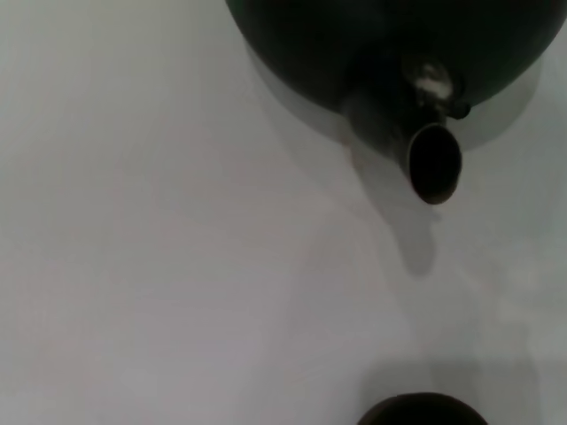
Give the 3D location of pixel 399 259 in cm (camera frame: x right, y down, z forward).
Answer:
(4.1, 1.7, 20.2)

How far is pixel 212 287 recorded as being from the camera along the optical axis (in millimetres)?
188

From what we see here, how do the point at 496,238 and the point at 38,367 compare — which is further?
the point at 496,238

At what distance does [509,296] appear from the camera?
0.205 meters

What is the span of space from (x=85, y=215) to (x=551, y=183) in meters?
0.181

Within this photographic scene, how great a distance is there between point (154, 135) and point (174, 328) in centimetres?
7.1

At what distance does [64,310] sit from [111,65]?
92 millimetres

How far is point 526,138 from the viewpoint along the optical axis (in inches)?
8.84

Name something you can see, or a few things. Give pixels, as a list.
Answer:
- spout (425, 150)

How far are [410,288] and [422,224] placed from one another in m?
0.025

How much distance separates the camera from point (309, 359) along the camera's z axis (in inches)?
7.39

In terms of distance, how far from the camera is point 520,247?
8.32 inches

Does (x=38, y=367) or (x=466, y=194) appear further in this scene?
(x=466, y=194)

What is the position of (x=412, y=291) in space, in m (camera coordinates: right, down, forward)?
(0.046, 0.029, 0.200)

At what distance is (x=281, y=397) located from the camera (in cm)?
18.3

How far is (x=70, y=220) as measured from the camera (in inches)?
7.33

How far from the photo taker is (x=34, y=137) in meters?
0.191
